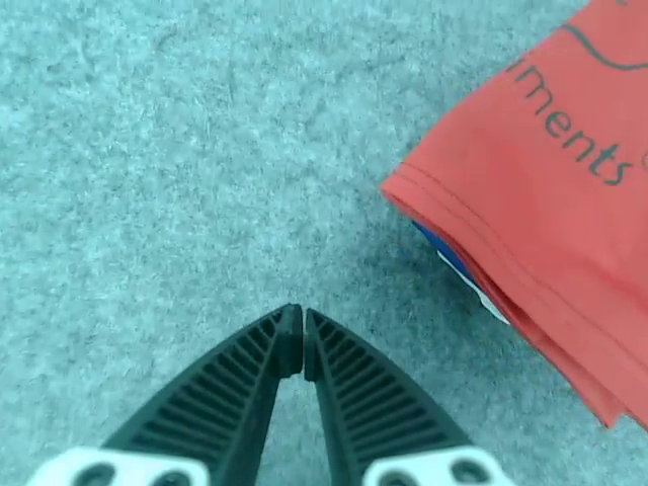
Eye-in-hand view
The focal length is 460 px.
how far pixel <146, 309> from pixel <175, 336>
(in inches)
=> 0.7in
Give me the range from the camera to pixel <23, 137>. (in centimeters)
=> 21.0cm
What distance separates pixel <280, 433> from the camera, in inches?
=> 8.0in
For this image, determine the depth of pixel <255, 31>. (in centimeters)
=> 23.6cm
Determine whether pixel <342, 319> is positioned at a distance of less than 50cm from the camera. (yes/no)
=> yes
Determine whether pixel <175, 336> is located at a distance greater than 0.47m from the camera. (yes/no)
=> no
